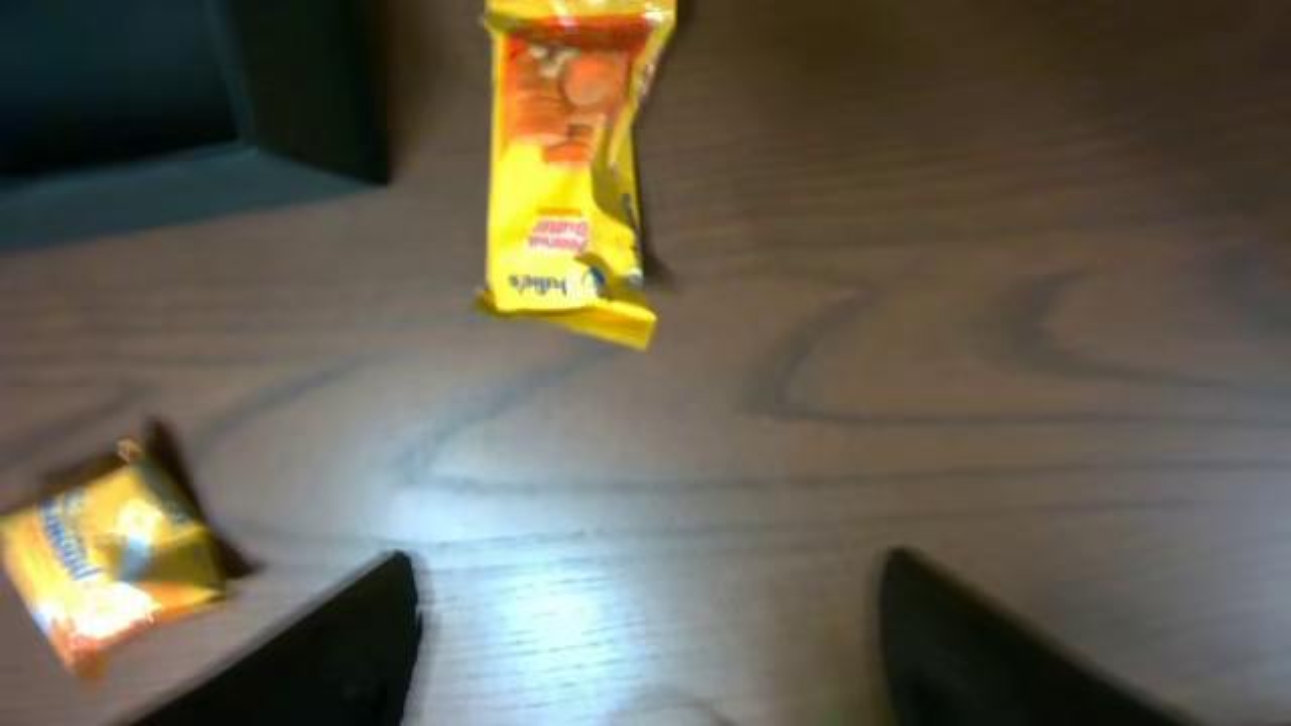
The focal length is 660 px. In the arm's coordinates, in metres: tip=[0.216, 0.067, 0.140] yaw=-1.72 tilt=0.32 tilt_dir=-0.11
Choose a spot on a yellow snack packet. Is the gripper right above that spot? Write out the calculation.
Yellow snack packet: pixel (109, 547)
Going straight down, the gripper lands at: (646, 408)
Gap right in the image ≈ -0.193 m
Gap up in the image ≈ -0.049 m
Image right, in the arm's axes = (cos(yaw), sin(yaw)) = (cos(-1.72), sin(-1.72)) = (-0.149, -0.989)
Image up, in the arm's axes = (-sin(yaw), cos(yaw)) = (0.989, -0.149)
Move = gap right × image right + gap up × image up = -0.193 × (-0.149, -0.989) + (-0.049) × (0.989, -0.149) = (-0.020, 0.198) m
Target = tip + move = (0.216, 0.067) + (-0.020, 0.198) = (0.196, 0.265) m
Length of the move = √((-0.020)² + 0.198²) = 0.199 m
Lined up (within 0.02 m)? 0.199 ≥ 0.02, so no
